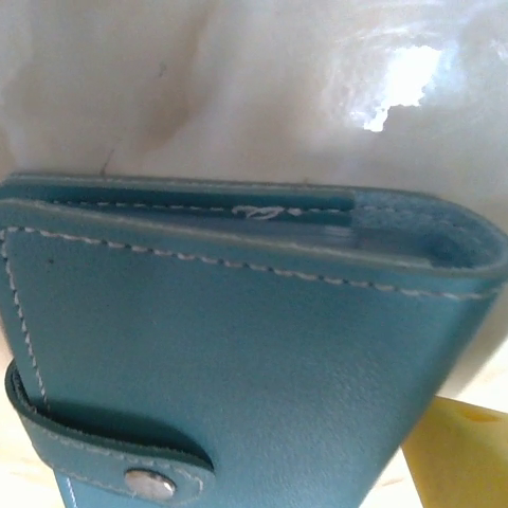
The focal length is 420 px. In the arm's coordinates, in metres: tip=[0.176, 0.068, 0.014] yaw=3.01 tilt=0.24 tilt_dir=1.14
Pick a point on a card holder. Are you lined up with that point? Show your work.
Card holder: at (227, 360)
Where the gripper would land: (197, 415)
Gap right in the image ≈ 0.004 m
Gap up in the image ≈ 0.036 m
Image right, in the arm's axes = (cos(yaw), sin(yaw)) = (cos(3.01), sin(3.01)) = (-0.991, 0.131)
Image up, in the arm's axes = (-sin(yaw), cos(yaw)) = (-0.131, -0.991)
Move = gap right × image right + gap up × image up = 0.004 × (-0.991, 0.131) + 0.036 × (-0.131, -0.991) = (-0.009, -0.035) m
New position = tip + move = (0.176, 0.068) + (-0.009, -0.035) = (0.167, 0.033) m
Distance to move = √((-0.009)² + (-0.035)²) = 0.036 m
Lined up (within 0.02 m)? 0.036 ≥ 0.02, so no
